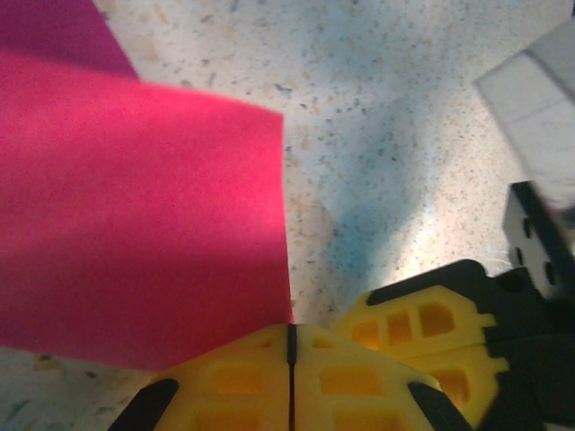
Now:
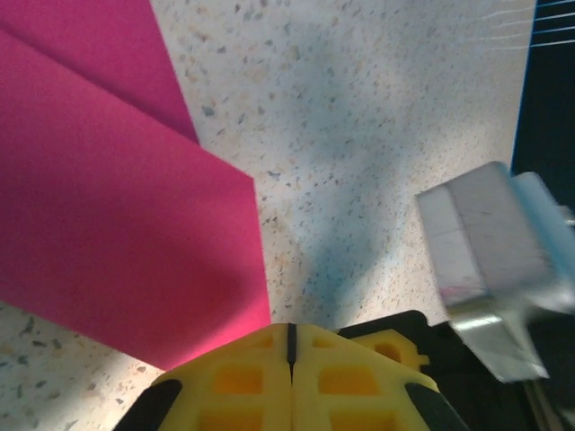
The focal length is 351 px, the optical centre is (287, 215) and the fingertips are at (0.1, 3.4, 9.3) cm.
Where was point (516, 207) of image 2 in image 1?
out of view
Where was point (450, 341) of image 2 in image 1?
[521, 294]
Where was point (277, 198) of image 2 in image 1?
[289, 122]
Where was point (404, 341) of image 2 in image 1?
[458, 299]
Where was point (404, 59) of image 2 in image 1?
out of view
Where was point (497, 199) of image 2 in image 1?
out of view
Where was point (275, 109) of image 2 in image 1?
[281, 2]
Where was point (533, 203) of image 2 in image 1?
out of view
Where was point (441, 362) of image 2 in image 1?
[513, 321]
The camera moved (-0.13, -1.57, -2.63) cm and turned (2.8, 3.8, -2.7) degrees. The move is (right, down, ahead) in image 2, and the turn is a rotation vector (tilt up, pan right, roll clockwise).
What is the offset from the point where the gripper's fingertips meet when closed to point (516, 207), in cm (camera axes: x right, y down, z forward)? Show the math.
Same point in image 1: out of view, so can't triangulate
Depth by eye ≈ 7.5 cm
Right of the camera = (x - centre x) * depth / focal length = (516 - 287) * 7.5 / 351 = 4.9 cm
Down from the camera = (y - centre y) * depth / focal length = (207 - 215) * 7.5 / 351 = -0.2 cm
Offset = (right, down, depth) - fingertips = (4.9, -0.2, 7.5) - (0.1, 3.4, 9.3) = (4.8, -3.6, -1.8) cm
Between the fingers? no
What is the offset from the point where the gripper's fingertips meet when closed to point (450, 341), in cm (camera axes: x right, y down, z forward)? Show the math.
Same point in image 1: (521, 294)
Lens distortion: small
Corrected for the turn = (521, 294) rotated by (-2.8, -3.8, 2.7) degrees = (487, 319)
Disparity in x = 487 - 450 = 37 px
Pixels from centre = 487 - 287 = 200 px
Depth = (focal length * move right - pixels from centre * move ahead) / disparity = (351 * (-0.13) - 200 * (-2.63)) / 37 = (-45.63 - (-526)) / 37 = 480.37 / 37 = 13.0 cm
Right of the camera = (x - centre x) * depth / focal length = (450 - 287) * 13.0 / 351 = 6.0 cm
Down from the camera = (y - centre y) * depth / focal length = (341 - 215) * 13.0 / 351 = 4.7 cm
Offset = (right, down, depth) - fingertips = (6.0, 4.7, 13.0) - (0.1, 3.4, 9.3) = (5.9, 1.3, 3.7) cm
Between the fingers? no
